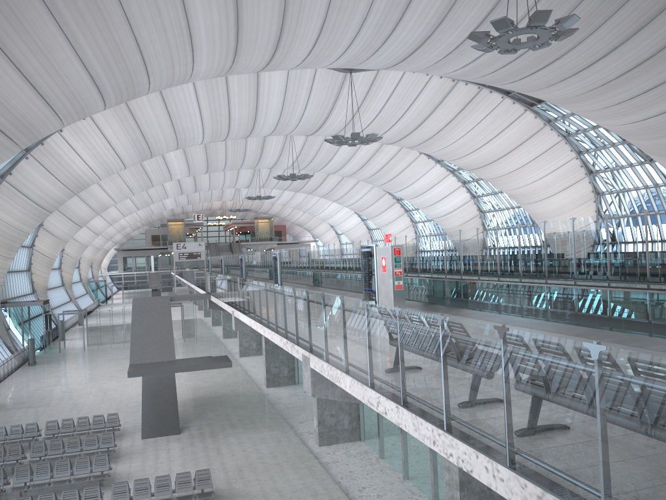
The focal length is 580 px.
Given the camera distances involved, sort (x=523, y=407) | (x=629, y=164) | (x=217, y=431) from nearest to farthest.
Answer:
1. (x=523, y=407)
2. (x=217, y=431)
3. (x=629, y=164)

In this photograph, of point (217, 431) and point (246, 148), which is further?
point (246, 148)

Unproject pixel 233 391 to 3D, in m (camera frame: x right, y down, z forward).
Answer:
(-5.01, 7.09, 28.93)

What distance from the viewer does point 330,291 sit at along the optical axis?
24499 mm

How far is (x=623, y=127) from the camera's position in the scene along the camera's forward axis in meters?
36.9

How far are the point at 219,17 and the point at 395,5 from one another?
7791mm

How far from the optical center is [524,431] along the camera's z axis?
4089mm

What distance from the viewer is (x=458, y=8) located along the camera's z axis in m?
26.3

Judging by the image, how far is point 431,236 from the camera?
62.0 feet

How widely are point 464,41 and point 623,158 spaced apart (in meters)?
22.6

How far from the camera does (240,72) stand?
2997 centimetres

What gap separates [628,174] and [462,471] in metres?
42.3

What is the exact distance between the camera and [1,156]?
970 inches

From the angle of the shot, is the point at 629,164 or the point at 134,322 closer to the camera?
the point at 134,322

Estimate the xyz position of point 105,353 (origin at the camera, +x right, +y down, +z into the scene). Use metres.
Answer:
(-17.02, 7.77, 43.18)

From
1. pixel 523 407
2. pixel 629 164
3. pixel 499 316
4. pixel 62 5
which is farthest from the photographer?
pixel 629 164

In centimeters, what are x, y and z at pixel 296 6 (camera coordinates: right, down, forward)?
(-151, -1018, 2410)

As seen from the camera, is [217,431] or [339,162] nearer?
[217,431]

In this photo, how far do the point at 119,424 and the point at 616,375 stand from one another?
2269cm

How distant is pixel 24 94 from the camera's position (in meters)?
22.1

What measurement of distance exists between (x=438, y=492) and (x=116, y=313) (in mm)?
36858

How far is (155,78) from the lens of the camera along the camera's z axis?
26005mm

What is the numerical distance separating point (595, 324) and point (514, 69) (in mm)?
25521
